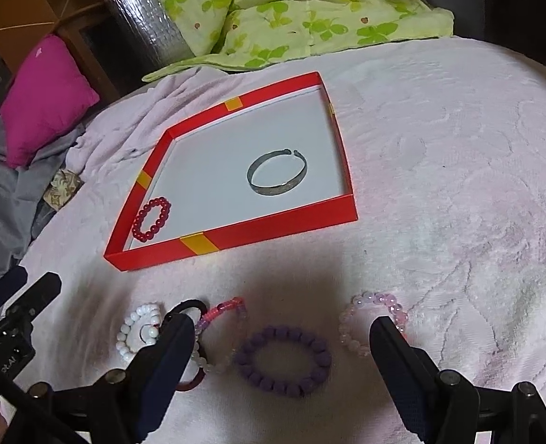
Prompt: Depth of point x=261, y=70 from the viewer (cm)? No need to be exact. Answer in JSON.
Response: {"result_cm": 58}

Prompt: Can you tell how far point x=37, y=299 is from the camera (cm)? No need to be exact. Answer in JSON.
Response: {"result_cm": 15}

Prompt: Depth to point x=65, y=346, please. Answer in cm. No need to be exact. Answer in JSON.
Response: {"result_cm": 26}

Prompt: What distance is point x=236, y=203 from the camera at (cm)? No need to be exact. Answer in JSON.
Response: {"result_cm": 29}

